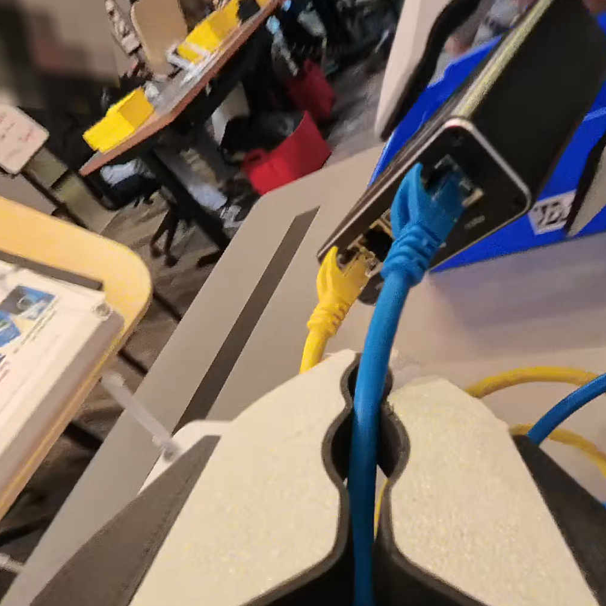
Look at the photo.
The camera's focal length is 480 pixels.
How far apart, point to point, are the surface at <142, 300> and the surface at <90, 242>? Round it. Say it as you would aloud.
three inches

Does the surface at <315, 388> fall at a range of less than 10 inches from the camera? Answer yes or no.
yes

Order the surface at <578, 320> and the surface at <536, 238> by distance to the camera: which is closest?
the surface at <578, 320>

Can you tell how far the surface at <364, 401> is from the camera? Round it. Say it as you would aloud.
four inches

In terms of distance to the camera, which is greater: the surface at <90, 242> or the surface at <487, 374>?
the surface at <90, 242>

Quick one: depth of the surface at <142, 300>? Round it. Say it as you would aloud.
sixteen inches

